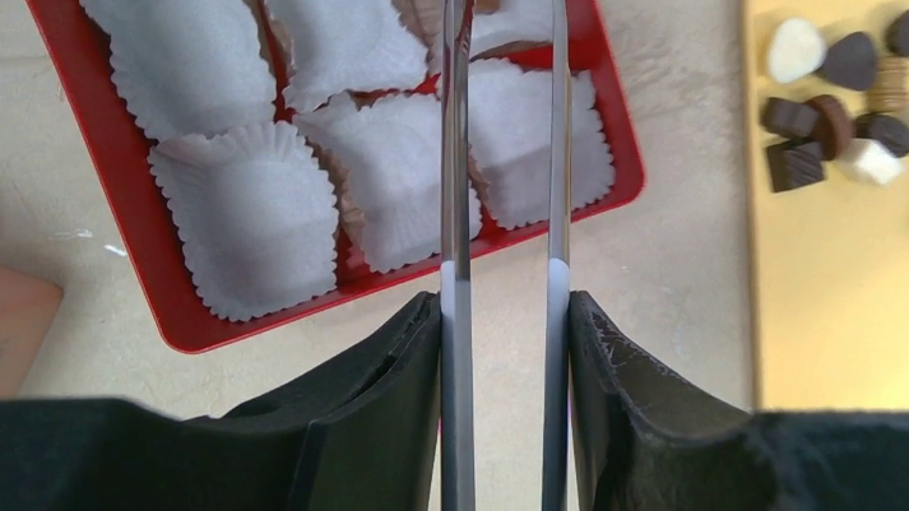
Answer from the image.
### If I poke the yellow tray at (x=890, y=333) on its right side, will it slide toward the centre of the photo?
yes

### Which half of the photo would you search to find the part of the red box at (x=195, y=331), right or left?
left

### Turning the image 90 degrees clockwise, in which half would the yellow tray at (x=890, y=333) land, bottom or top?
bottom

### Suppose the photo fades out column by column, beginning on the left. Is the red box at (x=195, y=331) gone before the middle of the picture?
yes

